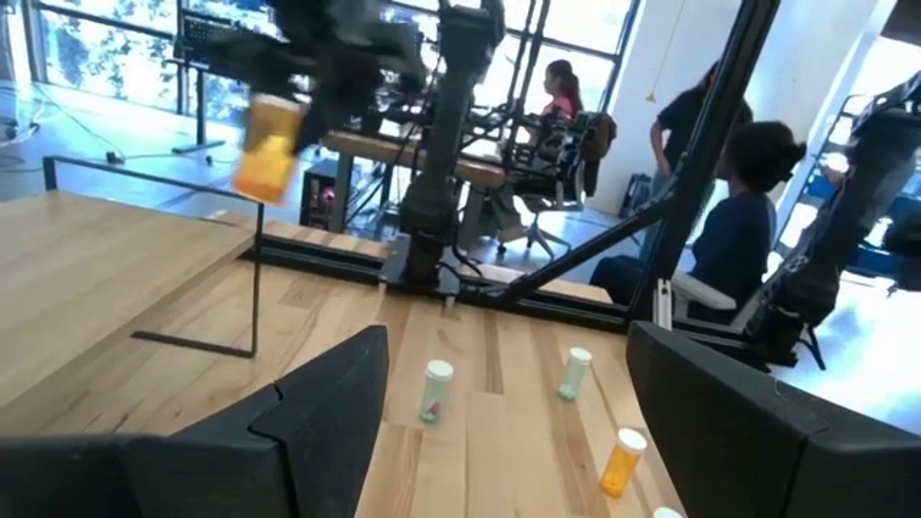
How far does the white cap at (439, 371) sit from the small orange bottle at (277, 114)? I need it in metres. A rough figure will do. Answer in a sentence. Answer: Measured point to point, the small orange bottle at (277, 114) and the white cap at (439, 371) are 0.27 metres apart.
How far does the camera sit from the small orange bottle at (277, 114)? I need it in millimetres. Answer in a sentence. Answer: The estimated depth of the small orange bottle at (277, 114) from the camera is 315 millimetres.
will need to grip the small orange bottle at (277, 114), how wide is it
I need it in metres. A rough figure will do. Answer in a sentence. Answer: The small orange bottle at (277, 114) has a width of 0.03 metres.
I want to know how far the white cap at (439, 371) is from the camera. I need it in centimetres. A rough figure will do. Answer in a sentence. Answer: From the lens, the white cap at (439, 371) is about 46 centimetres away.
